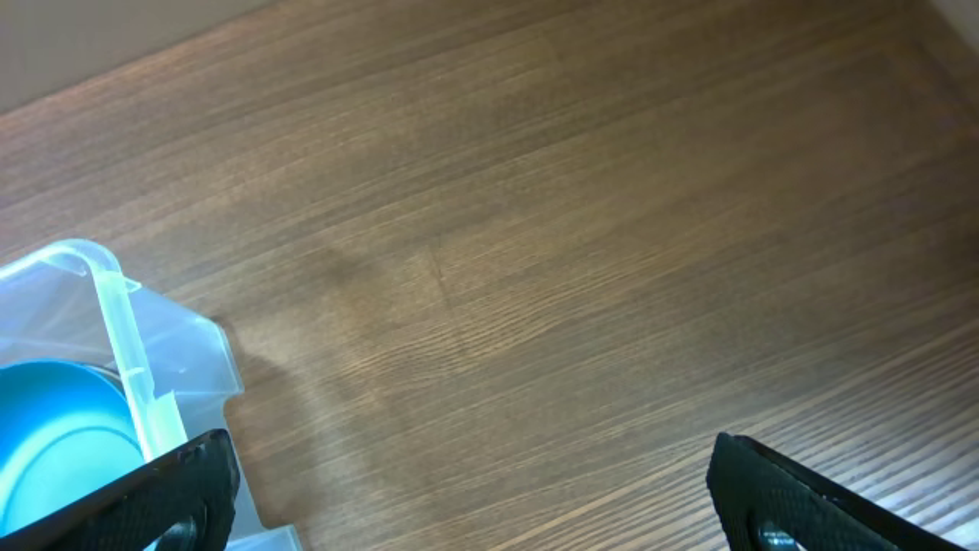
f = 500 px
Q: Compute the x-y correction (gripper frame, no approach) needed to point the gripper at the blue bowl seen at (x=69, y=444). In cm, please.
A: left: 28.7 cm, down: 17.6 cm
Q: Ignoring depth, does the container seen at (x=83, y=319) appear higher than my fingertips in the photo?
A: yes
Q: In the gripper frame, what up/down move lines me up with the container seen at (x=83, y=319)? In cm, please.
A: down: 8.5 cm
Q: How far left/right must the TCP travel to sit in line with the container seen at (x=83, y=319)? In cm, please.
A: left: 25.7 cm
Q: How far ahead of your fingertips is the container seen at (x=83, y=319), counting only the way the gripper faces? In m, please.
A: 0.199 m
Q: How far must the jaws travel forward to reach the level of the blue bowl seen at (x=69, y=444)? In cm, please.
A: 18.5 cm
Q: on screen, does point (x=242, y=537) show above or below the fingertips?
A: below
